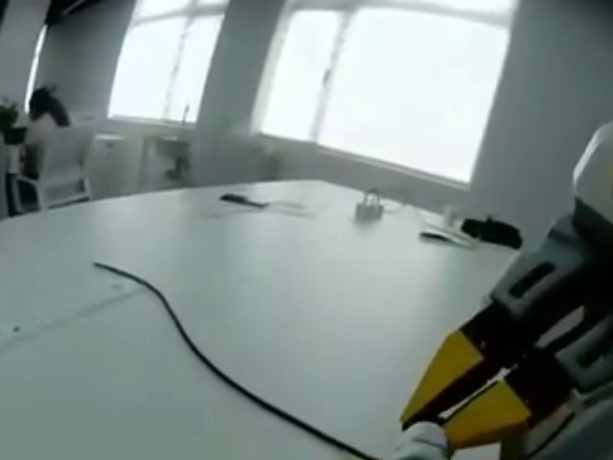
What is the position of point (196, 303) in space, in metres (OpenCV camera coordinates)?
(-0.182, 0.110, 0.599)

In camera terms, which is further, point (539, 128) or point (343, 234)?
point (539, 128)

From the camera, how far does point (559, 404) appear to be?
0.120 m

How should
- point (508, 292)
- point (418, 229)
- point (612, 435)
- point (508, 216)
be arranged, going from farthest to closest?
point (508, 216), point (418, 229), point (612, 435), point (508, 292)

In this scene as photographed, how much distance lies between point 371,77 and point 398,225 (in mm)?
1519

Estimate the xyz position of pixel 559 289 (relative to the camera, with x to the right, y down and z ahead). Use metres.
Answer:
(0.119, 0.026, 0.153)

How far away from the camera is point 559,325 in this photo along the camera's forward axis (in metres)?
0.156

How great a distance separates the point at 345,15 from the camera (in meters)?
2.643

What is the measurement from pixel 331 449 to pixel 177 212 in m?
0.914

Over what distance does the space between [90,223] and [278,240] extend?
0.513 meters

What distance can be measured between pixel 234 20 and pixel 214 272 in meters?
3.196

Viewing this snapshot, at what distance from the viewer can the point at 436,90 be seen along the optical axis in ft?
7.598

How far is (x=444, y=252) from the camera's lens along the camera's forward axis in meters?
1.203

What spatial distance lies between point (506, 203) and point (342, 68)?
1527mm

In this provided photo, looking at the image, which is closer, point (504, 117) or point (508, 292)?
point (508, 292)

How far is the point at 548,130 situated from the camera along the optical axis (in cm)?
191.7

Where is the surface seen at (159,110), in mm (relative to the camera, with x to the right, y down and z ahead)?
(-1632, -1298, 3831)

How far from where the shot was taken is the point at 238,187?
164.7 centimetres

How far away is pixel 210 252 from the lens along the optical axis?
837mm

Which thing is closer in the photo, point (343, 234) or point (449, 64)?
point (343, 234)

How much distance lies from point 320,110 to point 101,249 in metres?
2.314

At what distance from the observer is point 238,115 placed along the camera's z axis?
317.5 cm

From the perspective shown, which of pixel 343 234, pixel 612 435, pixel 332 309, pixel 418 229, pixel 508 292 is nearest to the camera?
pixel 508 292
